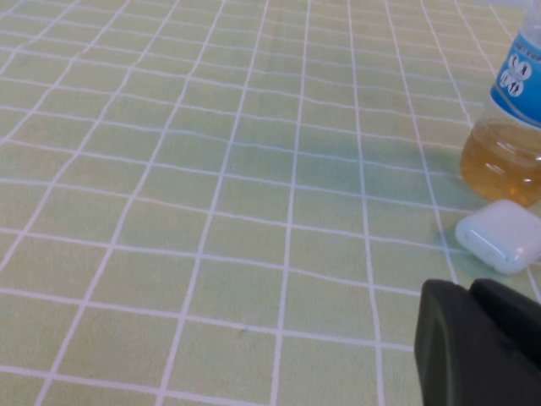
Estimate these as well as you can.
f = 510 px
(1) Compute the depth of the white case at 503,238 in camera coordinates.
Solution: Close to 0.293m.
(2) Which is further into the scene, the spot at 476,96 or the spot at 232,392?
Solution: The spot at 476,96.
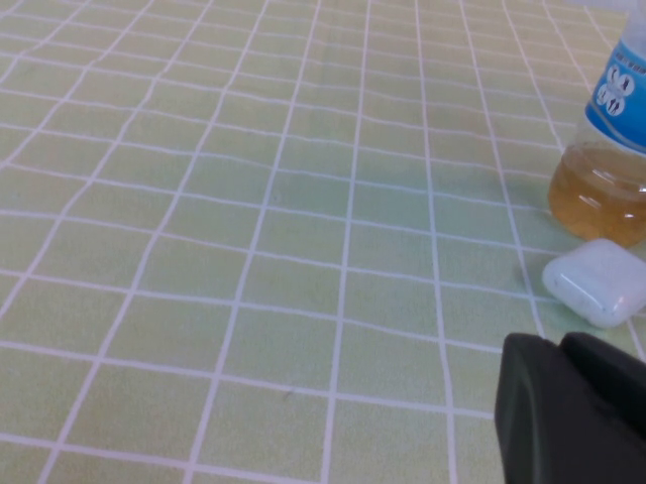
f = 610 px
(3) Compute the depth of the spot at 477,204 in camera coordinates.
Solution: Close to 0.366m.
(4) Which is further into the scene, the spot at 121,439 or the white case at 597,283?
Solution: The white case at 597,283.
